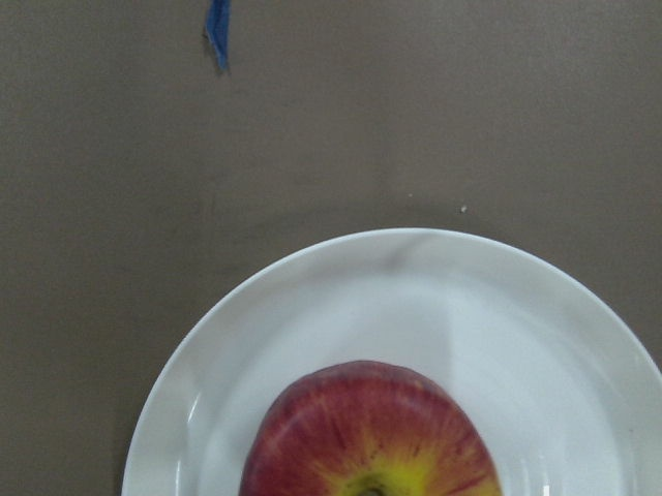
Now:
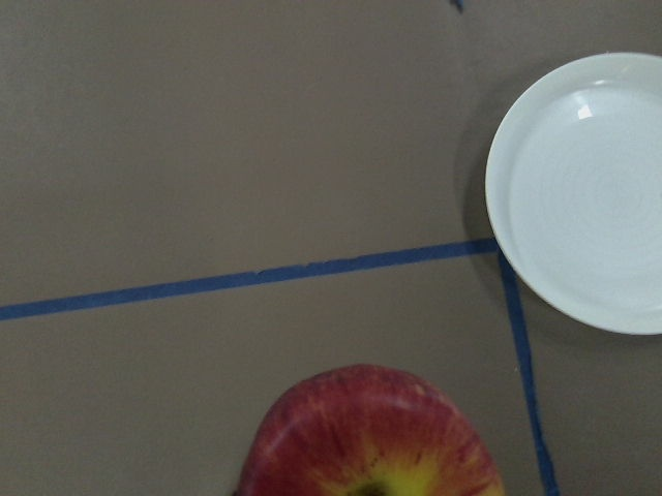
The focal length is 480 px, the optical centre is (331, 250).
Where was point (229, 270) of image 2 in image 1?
out of view
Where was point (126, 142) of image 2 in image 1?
out of view
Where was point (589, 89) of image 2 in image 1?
[399, 288]
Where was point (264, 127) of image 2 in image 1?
out of view
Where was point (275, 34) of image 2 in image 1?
out of view
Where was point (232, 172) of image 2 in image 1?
out of view
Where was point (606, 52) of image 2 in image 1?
[462, 214]
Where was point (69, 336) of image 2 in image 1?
out of view
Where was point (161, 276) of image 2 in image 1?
out of view
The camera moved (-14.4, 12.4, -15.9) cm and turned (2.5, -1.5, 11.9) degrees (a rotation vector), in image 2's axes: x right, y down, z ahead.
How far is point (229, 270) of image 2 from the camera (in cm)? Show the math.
Same point in image 1: out of view, so can't triangulate
Depth: about 33.2 cm
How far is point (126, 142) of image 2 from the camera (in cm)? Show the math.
Same point in image 1: out of view, so can't triangulate
Depth: about 34.2 cm
